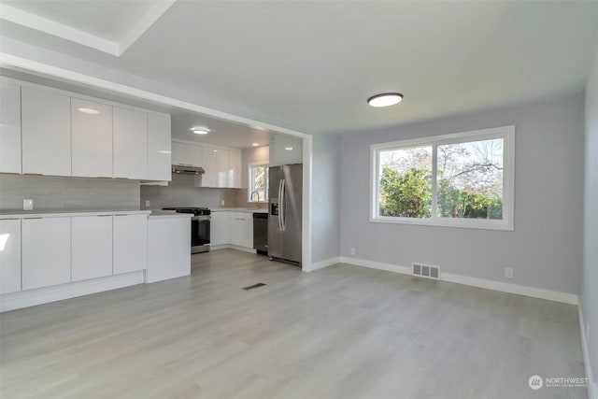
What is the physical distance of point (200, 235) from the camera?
19.5ft

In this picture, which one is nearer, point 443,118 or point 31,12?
point 31,12

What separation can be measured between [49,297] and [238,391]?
9.27ft

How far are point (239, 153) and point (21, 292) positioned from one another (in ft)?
16.4

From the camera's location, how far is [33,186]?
3.46 m

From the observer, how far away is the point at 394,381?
1.86 m

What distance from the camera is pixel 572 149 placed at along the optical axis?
3.23 meters

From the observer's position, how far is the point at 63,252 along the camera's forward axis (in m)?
3.14

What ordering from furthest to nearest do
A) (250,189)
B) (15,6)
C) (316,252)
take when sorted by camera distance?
(250,189), (316,252), (15,6)

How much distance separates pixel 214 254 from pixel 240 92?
3802mm

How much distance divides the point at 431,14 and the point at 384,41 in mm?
375

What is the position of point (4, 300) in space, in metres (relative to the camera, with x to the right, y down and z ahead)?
(-3.05, 1.04, 2.88)

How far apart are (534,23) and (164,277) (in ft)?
15.5

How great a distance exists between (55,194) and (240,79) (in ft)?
9.68

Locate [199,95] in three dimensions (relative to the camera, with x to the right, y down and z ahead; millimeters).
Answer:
(-1166, -1215, 3258)

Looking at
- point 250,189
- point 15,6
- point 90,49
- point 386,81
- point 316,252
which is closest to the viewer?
point 15,6

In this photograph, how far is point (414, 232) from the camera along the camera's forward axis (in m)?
4.45

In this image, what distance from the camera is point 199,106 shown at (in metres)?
3.26

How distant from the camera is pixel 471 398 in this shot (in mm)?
1708

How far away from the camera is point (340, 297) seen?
3.42 m

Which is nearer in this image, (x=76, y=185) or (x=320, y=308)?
(x=320, y=308)

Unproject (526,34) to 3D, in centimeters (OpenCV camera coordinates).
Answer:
(162, -118, 198)
